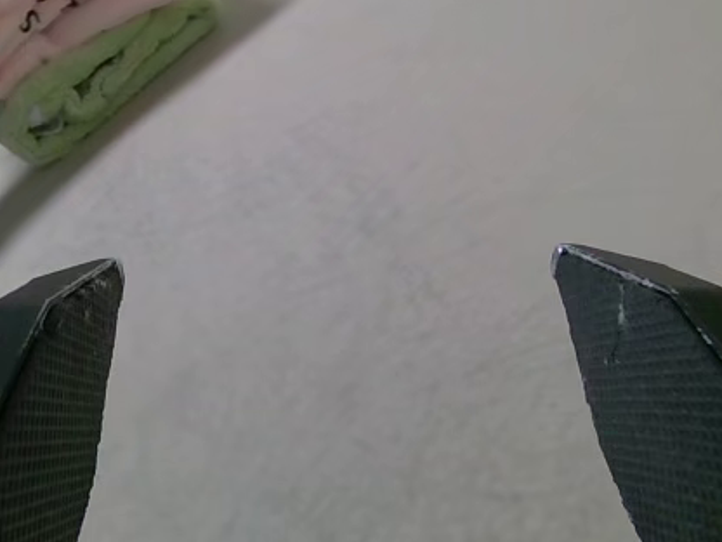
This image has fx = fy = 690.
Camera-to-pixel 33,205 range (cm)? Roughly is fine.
39 cm
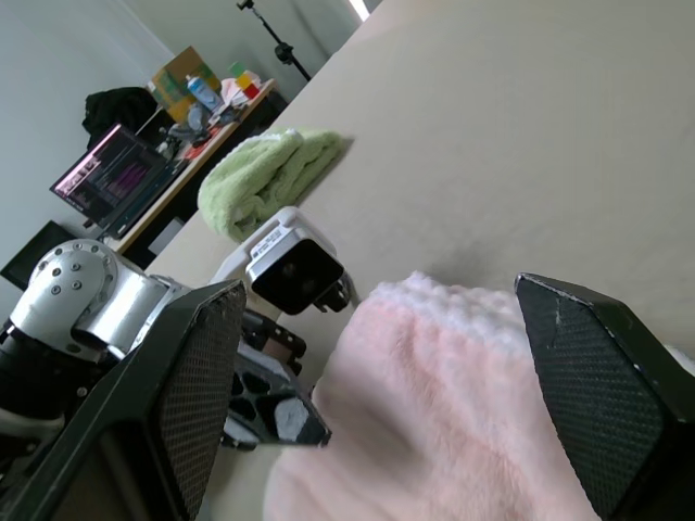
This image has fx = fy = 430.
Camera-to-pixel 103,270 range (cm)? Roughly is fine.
26 cm
